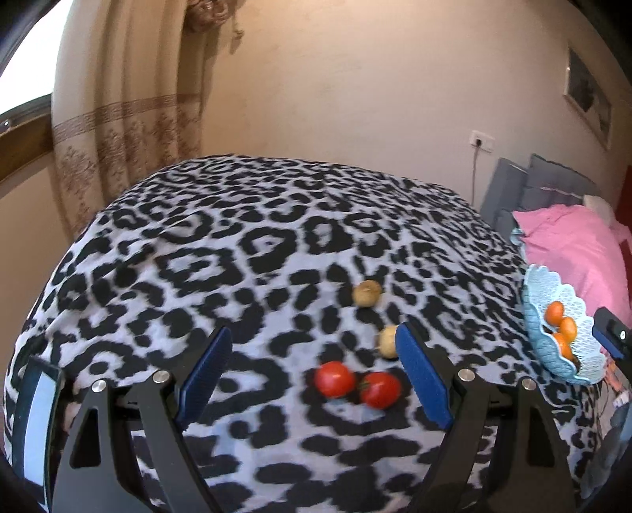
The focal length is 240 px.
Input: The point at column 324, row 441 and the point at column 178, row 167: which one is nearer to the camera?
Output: The point at column 324, row 441
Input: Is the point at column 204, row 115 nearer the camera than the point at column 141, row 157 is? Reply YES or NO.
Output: NO
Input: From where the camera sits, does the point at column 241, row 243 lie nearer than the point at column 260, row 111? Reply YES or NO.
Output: YES
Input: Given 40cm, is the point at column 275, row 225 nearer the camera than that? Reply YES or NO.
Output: YES
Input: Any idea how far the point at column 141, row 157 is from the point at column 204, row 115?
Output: About 59.4cm
